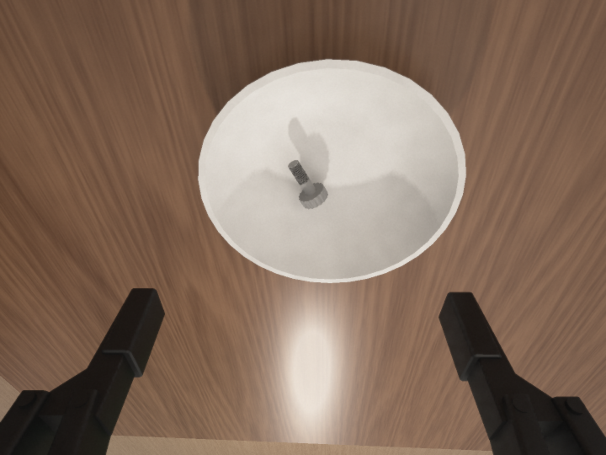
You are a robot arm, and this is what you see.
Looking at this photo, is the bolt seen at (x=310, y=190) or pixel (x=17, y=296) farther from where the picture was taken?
pixel (x=17, y=296)
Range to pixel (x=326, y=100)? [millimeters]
roughly 160 mm
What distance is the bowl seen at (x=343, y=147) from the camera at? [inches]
roughly 7 in
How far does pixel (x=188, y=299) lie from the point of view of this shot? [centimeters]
roughly 27 cm
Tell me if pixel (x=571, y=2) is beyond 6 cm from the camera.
yes
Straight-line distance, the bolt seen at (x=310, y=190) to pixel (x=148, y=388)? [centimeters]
roughly 30 cm
